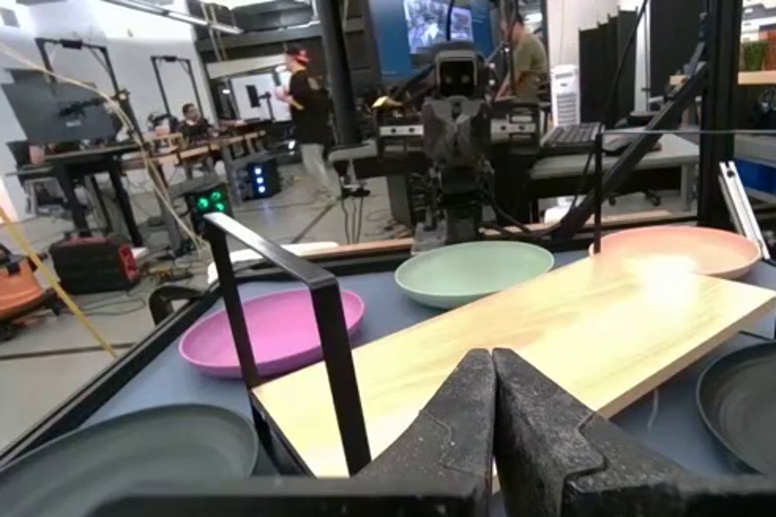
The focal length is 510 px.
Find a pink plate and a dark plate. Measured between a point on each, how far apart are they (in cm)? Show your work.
Pink plate: pixel (658, 249), depth ≈ 69.3 cm
Dark plate: pixel (174, 443), depth ≈ 39.4 cm
Gap in the image plane ≈ 52.7 cm
Depth gap = 69.3 − 39.4 = 29.9 cm
Straight-line distance = √(gap in the image plane² + depth gap²) = √(52.7² + 29.9²) = 60.6 cm
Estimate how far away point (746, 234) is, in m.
0.697
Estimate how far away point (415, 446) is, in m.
0.065
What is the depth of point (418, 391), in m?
0.364
